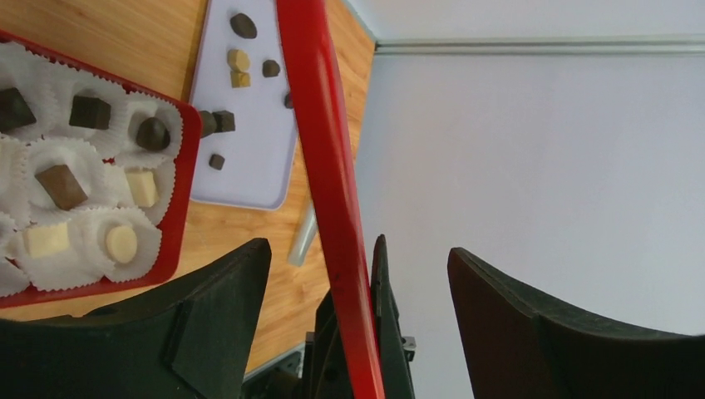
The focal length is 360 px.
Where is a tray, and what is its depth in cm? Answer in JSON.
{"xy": [172, 224], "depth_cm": 37.8}
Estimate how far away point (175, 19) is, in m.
0.388
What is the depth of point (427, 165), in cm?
89.0
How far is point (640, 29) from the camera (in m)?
0.697
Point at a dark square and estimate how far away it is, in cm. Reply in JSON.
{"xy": [91, 108], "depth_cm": 30.5}
